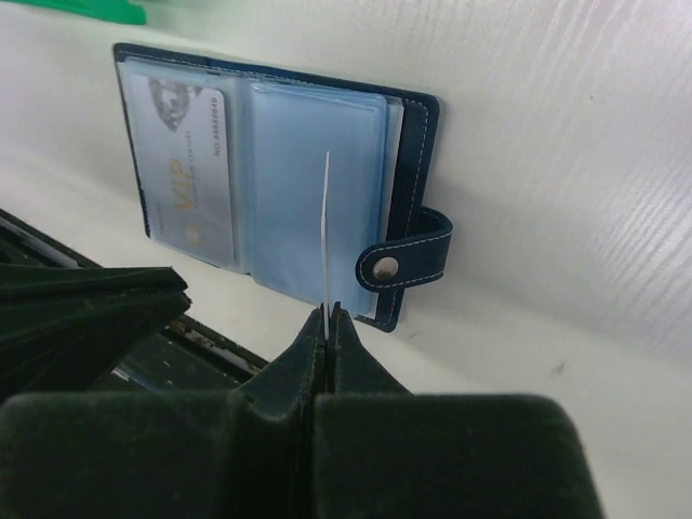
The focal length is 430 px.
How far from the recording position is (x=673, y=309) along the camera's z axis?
145 mm

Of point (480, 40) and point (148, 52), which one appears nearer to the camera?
point (480, 40)

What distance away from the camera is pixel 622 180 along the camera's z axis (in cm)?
13.6

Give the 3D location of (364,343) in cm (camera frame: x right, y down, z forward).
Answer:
(0.8, 4.1, 21.3)

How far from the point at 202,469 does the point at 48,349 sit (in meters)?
0.135

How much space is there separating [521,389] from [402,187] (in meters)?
0.104

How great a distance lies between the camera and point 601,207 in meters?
0.142

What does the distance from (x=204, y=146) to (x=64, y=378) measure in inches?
4.27

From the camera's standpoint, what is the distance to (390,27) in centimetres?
14.6

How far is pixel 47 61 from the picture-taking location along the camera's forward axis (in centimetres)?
22.6

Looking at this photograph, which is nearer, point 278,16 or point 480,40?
point 480,40

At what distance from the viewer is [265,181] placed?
185mm

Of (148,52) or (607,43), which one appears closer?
(607,43)

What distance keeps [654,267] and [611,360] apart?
0.136 ft

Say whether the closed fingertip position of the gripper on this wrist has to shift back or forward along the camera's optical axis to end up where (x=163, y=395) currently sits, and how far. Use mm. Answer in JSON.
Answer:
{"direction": "back", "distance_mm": 114}

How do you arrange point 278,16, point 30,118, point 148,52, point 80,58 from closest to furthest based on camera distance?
point 278,16 → point 148,52 → point 80,58 → point 30,118

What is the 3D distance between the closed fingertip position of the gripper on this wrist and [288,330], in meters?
0.091

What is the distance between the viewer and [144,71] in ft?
0.622

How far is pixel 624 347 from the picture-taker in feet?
0.518

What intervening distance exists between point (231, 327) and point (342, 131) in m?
0.145

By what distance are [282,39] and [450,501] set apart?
17.3 centimetres

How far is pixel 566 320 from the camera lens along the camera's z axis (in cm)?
16.3

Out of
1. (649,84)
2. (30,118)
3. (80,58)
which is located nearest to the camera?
(649,84)

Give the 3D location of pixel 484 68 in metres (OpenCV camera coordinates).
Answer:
(0.045, -0.064, 0.139)

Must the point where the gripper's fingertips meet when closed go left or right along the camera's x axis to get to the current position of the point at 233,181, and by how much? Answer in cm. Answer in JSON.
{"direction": "left", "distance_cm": 4.7}

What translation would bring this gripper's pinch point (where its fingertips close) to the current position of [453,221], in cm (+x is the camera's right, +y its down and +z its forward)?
(4.7, -3.6, 1.7)

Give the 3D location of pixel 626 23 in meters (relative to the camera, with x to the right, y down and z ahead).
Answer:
(0.079, -0.068, 0.119)
